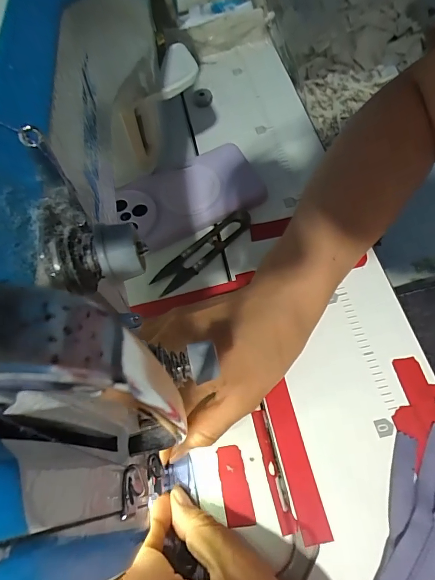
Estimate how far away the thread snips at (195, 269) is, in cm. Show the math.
Edges: (159, 296), (250, 221)
True span ≈ 10.0 cm
Span in the image = √((250 - 159)² + (296 - 221)²) = 118 px
Focal length ≈ 370 px
Distance from the camera = focal length · true span / span in the image = 370 · 10.0 / 118 = 31.4 cm
